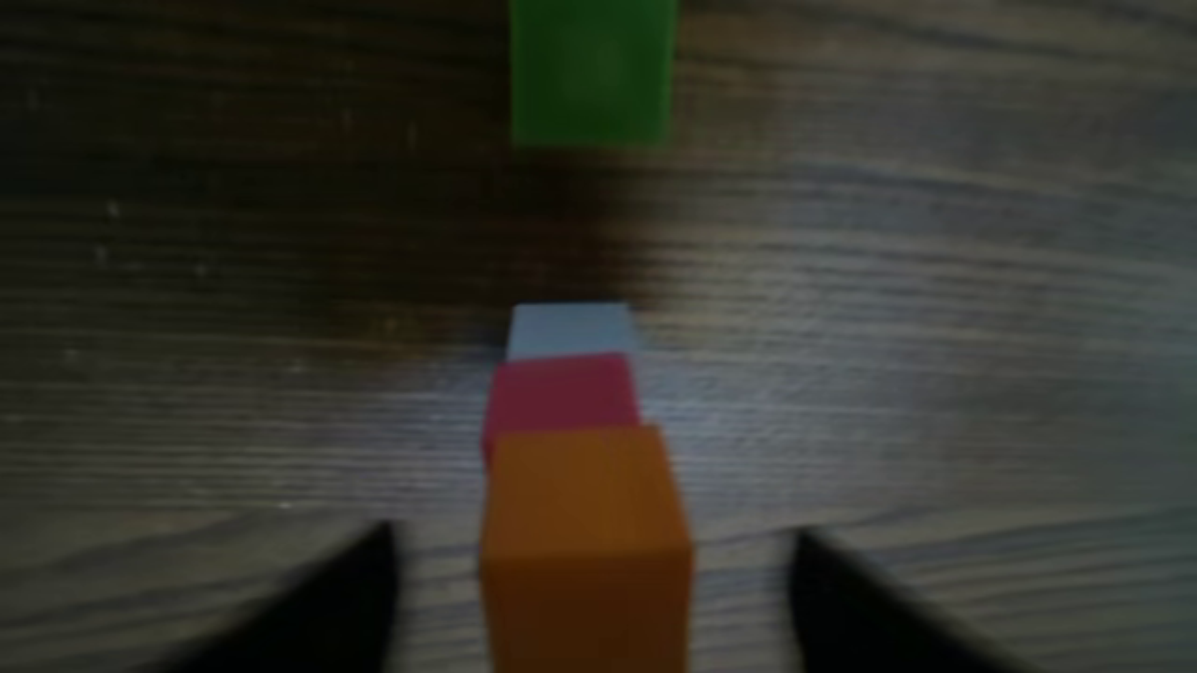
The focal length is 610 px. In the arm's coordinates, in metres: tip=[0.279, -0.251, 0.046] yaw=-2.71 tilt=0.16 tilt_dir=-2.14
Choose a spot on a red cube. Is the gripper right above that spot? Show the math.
Red cube: at (560, 397)
Where the gripper would land: (586, 561)
Offset right in the image ~ -0.003 m
Offset up in the image ~ 0.021 m
Image right, in the arm's axes = (cos(yaw), sin(yaw)) = (cos(-2.71), sin(-2.71)) = (-0.908, -0.418)
Image up, in the arm's axes = (-sin(yaw), cos(yaw)) = (0.418, -0.908)
Move = offset right * image right + offset up * image up = -0.003 * (-0.908, -0.418) + 0.021 * (0.418, -0.908) = (0.012, -0.018) m
Target = tip + move = (0.279, -0.251) + (0.012, -0.018) = (0.291, -0.269) m
Distance to move = sqrt(0.012**2 + (-0.018)**2) = 0.022 m
Lined up (within 0.02 m)? 0.022 >= 0.02, so no
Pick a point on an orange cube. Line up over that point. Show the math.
Orange cube: at (580, 505)
Where the gripper would land: (586, 561)
Offset right in the image ~ -0.002 m
Offset up in the image ~ 0.020 m
Image right, in the arm's axes = (cos(yaw), sin(yaw)) = (cos(-2.71), sin(-2.71)) = (-0.908, -0.418)
Image up, in the arm's axes = (-sin(yaw), cos(yaw)) = (0.418, -0.908)
Move = offset right * image right + offset up * image up = -0.002 * (-0.908, -0.418) + 0.020 * (0.418, -0.908) = (0.010, -0.017) m
Target = tip + move = (0.279, -0.251) + (0.010, -0.017) = (0.289, -0.268) m
Distance to move = sqrt(0.010**2 + (-0.017)**2) = 0.01972 m
Lined up already (within 0.02 m)? 0.01972 < 0.02, so yes
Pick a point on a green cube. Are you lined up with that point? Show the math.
Green cube: at (591, 71)
Where the gripper would land: (586, 561)
Offset right in the image ~ 0.004 m
Offset up in the image ~ 0.072 m
Image right, in the arm's axes = (cos(yaw), sin(yaw)) = (cos(-2.71), sin(-2.71)) = (-0.908, -0.418)
Image up, in the arm's axes = (-sin(yaw), cos(yaw)) = (0.418, -0.908)
Move = offset right * image right + offset up * image up = 0.004 * (-0.908, -0.418) + 0.072 * (0.418, -0.908) = (0.026, -0.067) m
Target = tip + move = (0.279, -0.251) + (0.026, -0.067) = (0.305, -0.318) m
Distance to move = sqrt(0.026**2 + (-0.067)**2) = 0.072 m
Lined up (within 0.02 m)? 0.072 >= 0.02, so no
